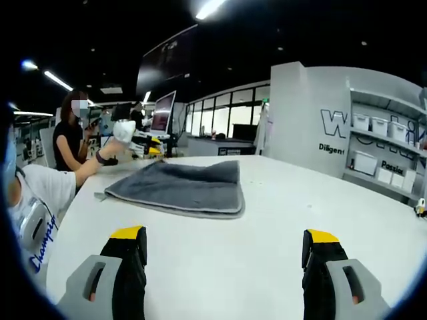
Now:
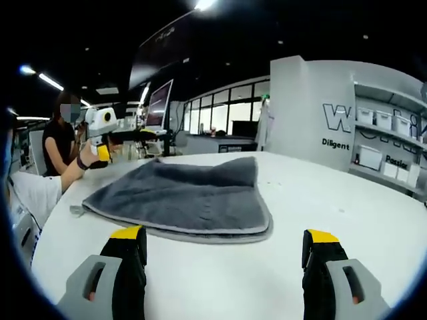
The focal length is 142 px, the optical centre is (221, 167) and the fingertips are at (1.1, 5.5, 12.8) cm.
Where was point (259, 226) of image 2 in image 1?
[233, 208]
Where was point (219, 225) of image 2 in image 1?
[205, 205]
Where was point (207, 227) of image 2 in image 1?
[197, 206]
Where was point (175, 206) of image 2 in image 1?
[176, 194]
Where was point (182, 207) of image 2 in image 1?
[181, 194]
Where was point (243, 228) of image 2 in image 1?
[220, 208]
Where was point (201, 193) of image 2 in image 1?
[196, 186]
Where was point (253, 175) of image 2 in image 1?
[236, 174]
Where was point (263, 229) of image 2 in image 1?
[235, 210]
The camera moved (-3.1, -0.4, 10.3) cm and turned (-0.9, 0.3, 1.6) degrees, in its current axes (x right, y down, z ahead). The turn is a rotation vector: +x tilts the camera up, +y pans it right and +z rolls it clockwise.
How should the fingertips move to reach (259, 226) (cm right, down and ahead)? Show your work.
Same point in image 1: (233, 208)
Lens distortion: too large to triangulate
Depth ≈ 19.3 cm
Right of the camera ≈ 5.7 cm
Down from the camera ≈ 8.8 cm
Offset = (right, down, depth) − fingertips = (5.7, 8.8, 19.3) − (1.1, 5.5, 12.8) = (4.6, 3.3, 6.5) cm
Between the fingers? no
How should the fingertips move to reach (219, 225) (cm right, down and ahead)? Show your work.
Same point in image 1: (205, 205)
Lens distortion: small
Without the rotation = (205, 205) rotated by (0.9, -0.3, -1.6) degrees = (205, 203)
Parallax in y = 203 − 225 = -22 px
Pixels from centre = 203 − 167 = 36 px
Depth = (focal length × move down − pixels from centre × move ahead) / parallax = (142 × (-0.4) − 36 × 10.3) / (-22) = (-56.8 − 370.8) / (-22) = -427.6 / (-22) = 19.4 cm
Right of the camera ≈ -0.4 cm
Down from the camera ≈ 8.5 cm
Offset = (right, down, depth) − fingertips = (-0.4, 8.5, 19.4) − (1.1, 5.5, 12.8) = (-1.5, 3.0, 6.6) cm
Between the fingers? no
